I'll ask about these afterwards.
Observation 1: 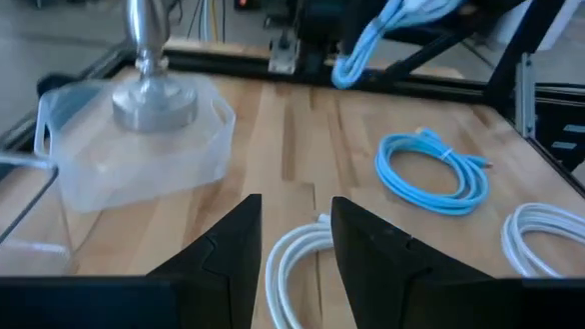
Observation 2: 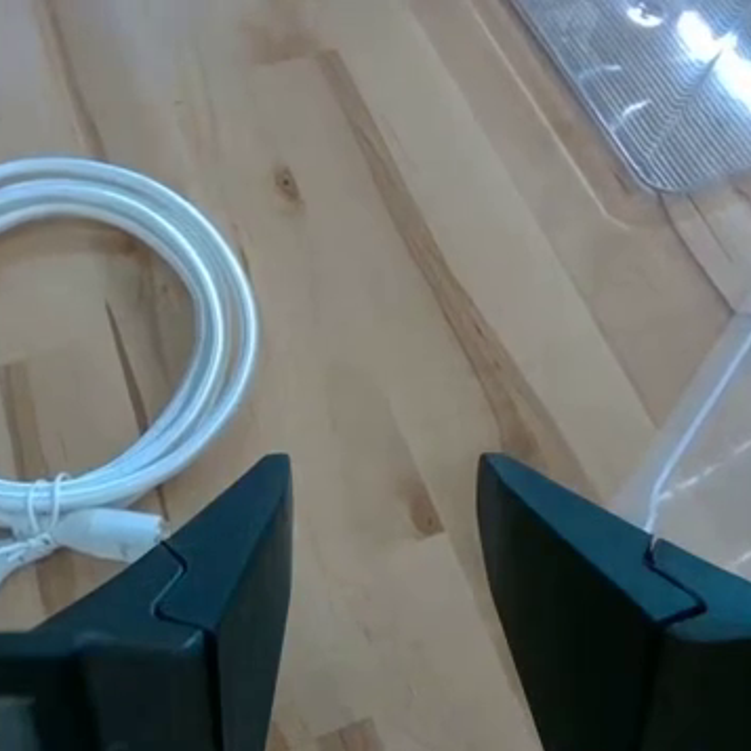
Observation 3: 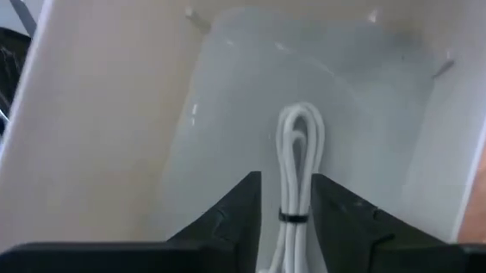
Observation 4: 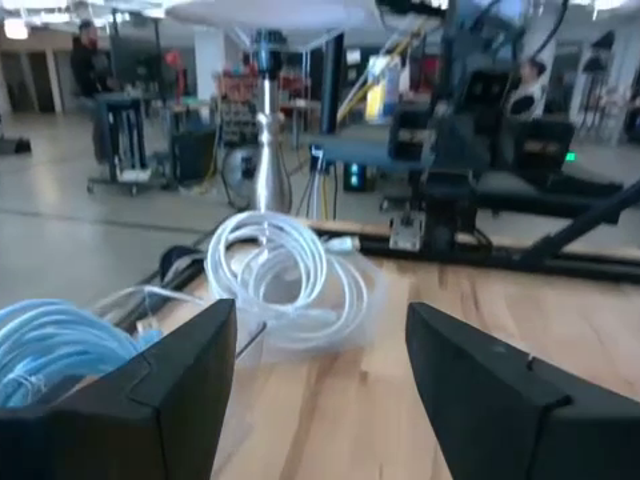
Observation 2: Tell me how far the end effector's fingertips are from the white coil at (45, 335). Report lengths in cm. 19.2 centimetres
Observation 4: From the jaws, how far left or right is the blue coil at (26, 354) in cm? 18.7 centimetres left
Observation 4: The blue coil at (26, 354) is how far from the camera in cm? 29.5 centimetres
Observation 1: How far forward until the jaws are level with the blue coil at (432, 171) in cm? 31.8 centimetres
